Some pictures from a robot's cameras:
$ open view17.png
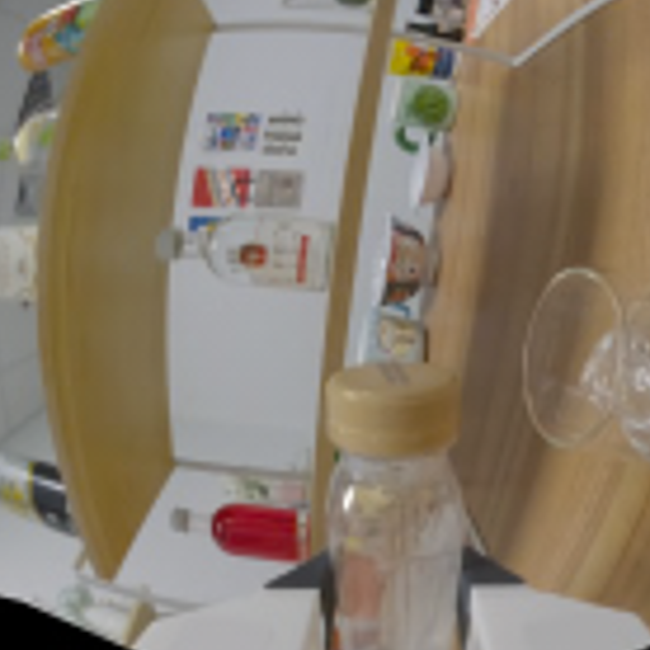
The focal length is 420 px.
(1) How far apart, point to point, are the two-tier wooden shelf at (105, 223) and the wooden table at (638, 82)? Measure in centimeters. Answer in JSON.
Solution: {"answer_cm": 35.3}
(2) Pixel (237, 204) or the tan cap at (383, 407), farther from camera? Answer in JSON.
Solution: {"answer": "pixel (237, 204)"}
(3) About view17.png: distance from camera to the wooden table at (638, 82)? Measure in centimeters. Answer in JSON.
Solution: {"answer_cm": 15.6}
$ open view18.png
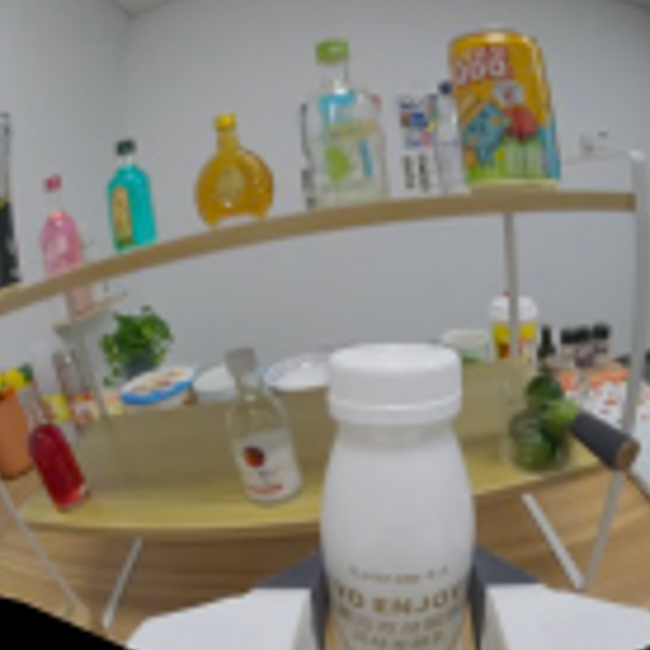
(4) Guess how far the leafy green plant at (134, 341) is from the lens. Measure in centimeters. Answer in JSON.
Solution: {"answer_cm": 138.6}
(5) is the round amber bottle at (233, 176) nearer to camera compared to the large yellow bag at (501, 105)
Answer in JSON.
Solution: {"answer": false}
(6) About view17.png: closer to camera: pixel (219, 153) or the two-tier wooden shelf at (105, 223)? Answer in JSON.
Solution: {"answer": "two-tier wooden shelf at (105, 223)"}
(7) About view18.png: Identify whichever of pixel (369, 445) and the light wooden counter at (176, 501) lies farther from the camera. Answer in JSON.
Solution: {"answer": "light wooden counter at (176, 501)"}
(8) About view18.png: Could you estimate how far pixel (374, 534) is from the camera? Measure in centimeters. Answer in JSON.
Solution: {"answer_cm": 9.0}
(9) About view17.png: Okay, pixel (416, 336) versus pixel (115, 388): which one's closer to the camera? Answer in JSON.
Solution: {"answer": "pixel (115, 388)"}
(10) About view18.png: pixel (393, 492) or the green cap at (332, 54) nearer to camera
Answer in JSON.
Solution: {"answer": "pixel (393, 492)"}
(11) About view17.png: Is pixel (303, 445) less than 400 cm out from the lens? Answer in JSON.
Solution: {"answer": true}
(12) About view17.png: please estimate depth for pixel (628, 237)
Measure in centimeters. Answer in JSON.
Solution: {"answer_cm": 18.0}
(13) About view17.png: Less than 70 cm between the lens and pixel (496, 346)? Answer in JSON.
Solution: {"answer": true}
